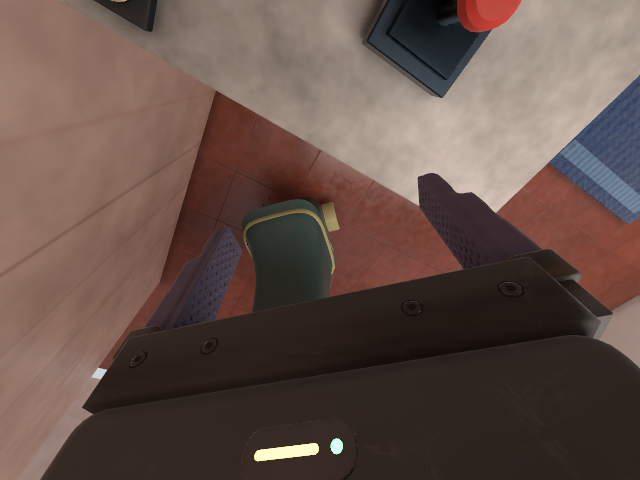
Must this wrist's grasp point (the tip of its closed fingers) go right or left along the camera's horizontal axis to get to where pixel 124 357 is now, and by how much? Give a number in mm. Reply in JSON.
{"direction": "left", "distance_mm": 54}

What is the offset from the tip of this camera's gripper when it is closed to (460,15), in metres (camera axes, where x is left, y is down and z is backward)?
(-0.087, -0.127, -0.009)

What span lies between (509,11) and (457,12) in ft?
0.094

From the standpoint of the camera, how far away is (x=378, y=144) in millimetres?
297

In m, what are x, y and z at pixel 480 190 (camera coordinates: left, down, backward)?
(-0.206, -0.064, -0.331)

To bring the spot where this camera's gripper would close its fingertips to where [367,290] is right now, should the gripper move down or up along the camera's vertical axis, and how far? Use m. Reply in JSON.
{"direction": "down", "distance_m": 0.027}

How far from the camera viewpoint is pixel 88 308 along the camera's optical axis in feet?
2.553

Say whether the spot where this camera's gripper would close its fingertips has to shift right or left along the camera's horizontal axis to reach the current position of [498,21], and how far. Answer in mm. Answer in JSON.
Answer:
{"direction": "right", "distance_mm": 106}

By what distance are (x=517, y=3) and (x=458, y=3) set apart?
0.105ft

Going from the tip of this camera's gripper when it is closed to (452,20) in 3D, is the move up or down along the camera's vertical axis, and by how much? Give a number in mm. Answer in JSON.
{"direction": "up", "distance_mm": 148}

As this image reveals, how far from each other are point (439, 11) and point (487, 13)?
2.62 inches

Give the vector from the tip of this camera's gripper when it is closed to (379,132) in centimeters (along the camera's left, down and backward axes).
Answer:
(-6.6, -10.7, -13.7)

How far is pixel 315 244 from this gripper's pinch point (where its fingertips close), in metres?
0.871

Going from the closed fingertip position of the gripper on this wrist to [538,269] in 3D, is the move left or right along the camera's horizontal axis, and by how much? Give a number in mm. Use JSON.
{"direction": "right", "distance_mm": 47}

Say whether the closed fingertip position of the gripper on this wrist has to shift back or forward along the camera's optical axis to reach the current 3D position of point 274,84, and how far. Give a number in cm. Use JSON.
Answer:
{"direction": "forward", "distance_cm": 11.0}

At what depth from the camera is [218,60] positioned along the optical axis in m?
0.250

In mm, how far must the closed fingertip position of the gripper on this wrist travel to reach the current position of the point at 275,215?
903

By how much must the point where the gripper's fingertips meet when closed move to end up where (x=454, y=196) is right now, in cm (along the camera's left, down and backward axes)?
(-5.7, -0.5, 4.1)

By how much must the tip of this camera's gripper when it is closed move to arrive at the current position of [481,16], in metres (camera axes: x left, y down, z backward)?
(-0.094, -0.119, 0.000)

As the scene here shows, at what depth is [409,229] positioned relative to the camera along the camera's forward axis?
1.413 meters
